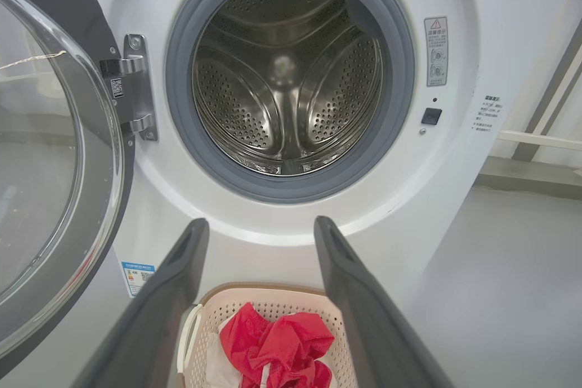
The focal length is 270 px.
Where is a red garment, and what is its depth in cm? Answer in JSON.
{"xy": [286, 342], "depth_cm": 44.3}
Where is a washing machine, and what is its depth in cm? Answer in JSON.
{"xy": [130, 109], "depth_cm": 39.1}
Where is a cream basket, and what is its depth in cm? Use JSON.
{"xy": [279, 300], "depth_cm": 56.3}
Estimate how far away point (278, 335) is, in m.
0.45
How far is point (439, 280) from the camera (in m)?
0.81
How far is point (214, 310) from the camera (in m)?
0.55
